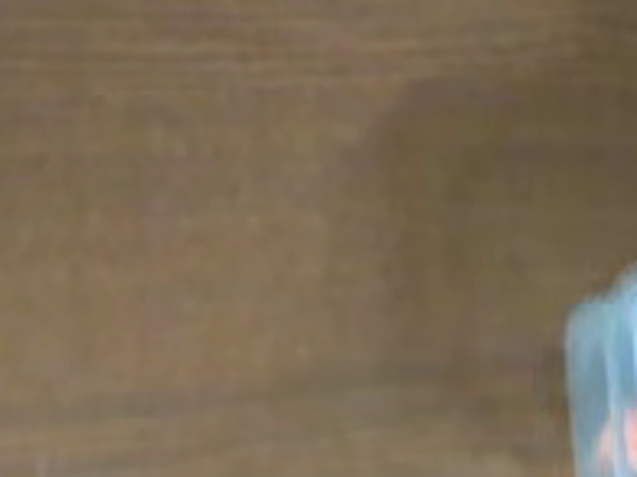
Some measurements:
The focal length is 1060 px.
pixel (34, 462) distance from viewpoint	0.437 metres
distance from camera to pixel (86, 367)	0.442 metres
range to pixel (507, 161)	0.461 metres
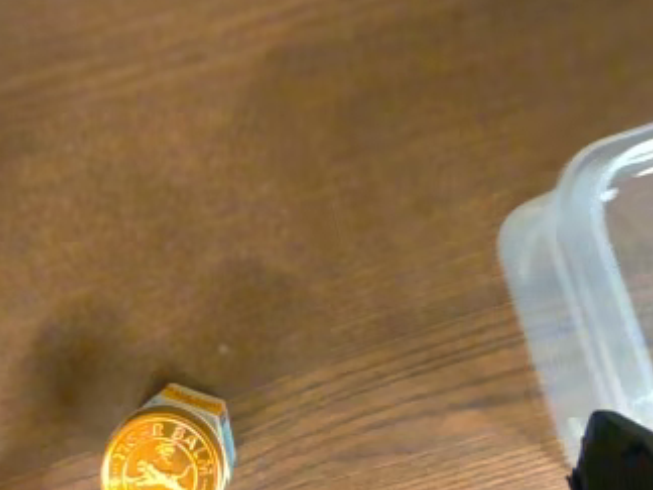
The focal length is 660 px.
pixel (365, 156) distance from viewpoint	0.270 metres
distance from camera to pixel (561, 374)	0.266 metres
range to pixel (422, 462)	0.262 metres
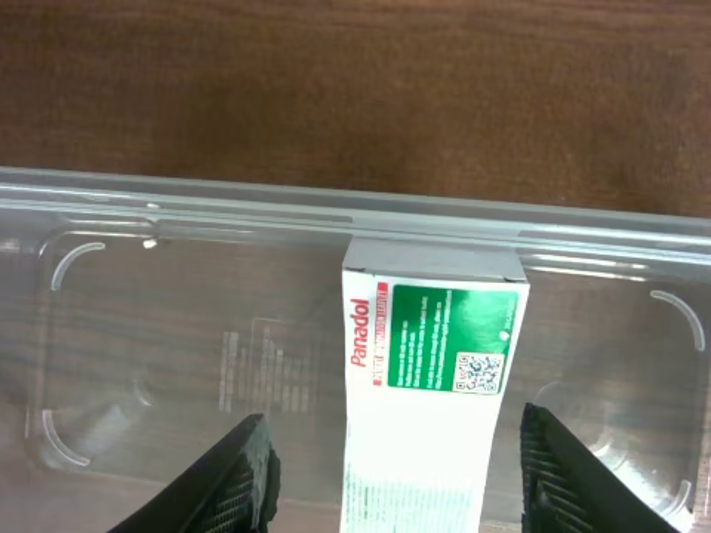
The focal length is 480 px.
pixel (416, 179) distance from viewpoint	0.203 metres
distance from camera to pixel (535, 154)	0.198 metres
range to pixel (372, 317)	0.134 metres
